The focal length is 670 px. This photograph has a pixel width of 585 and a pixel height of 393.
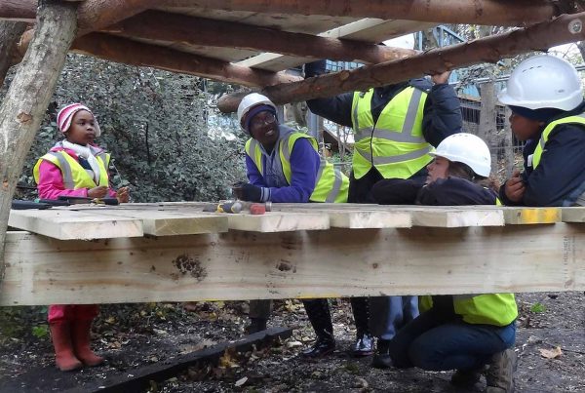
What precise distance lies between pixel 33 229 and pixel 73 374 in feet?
7.51

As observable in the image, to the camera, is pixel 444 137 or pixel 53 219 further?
pixel 444 137

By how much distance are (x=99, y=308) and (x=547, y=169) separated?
155 inches

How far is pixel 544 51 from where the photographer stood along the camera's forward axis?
3711 mm

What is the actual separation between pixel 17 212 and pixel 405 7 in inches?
79.2

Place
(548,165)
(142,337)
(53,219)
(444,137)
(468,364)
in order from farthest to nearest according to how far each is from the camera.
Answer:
(142,337)
(444,137)
(468,364)
(548,165)
(53,219)

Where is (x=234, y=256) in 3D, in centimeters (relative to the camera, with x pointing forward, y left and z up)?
(236, 21, -21)

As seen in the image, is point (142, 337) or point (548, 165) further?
point (142, 337)

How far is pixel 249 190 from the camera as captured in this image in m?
4.20

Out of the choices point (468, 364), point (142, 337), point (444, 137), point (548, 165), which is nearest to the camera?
point (548, 165)

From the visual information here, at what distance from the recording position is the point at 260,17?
156 inches

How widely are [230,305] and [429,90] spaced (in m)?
3.04

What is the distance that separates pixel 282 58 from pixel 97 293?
2.98 m

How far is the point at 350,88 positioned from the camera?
4711 millimetres

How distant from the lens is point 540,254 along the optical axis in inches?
99.6

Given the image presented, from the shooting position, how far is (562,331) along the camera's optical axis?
218 inches

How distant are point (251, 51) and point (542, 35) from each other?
1895 mm

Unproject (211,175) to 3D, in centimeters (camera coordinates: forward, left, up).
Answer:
(649, 79, 21)

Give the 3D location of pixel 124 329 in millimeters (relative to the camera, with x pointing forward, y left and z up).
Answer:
(5527, 1398, -1102)

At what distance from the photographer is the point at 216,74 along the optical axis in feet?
16.5

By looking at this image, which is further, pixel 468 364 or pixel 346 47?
pixel 346 47

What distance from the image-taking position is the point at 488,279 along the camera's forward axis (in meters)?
2.51

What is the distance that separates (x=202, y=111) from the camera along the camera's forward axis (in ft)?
22.3
